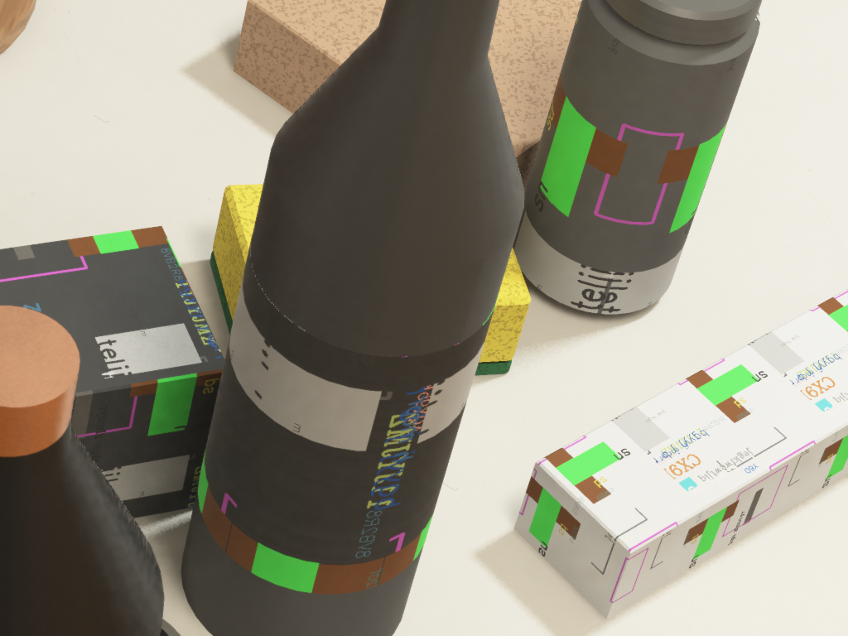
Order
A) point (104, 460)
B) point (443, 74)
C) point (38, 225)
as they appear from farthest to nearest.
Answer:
point (38, 225) → point (104, 460) → point (443, 74)

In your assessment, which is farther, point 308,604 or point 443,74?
point 308,604

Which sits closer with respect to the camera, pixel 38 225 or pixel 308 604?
pixel 308 604

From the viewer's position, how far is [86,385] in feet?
3.364

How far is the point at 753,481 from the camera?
1.099 meters

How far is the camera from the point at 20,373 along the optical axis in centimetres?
69.3

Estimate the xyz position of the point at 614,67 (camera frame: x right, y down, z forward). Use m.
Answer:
(0.065, -0.086, 1.109)

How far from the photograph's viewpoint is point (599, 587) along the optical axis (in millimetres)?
1085

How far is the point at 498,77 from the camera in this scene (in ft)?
3.994

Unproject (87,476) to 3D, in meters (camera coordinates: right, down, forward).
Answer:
(-0.075, 0.035, 0.723)

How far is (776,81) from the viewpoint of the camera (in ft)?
4.288

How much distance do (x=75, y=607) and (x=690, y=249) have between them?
543mm

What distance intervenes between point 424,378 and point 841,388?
232mm

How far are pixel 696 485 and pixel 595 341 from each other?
4.22 inches

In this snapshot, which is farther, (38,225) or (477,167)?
(38,225)

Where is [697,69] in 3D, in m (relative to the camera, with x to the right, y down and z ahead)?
(0.093, -0.085, 1.101)

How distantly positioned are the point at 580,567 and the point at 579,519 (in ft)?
0.064

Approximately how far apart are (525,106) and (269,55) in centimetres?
10.1

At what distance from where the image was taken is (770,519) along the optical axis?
1136 mm

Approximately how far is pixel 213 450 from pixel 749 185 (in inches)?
12.76

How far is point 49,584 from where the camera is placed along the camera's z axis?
71.6cm

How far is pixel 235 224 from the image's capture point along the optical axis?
3.722 feet

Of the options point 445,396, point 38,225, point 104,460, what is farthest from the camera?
point 38,225
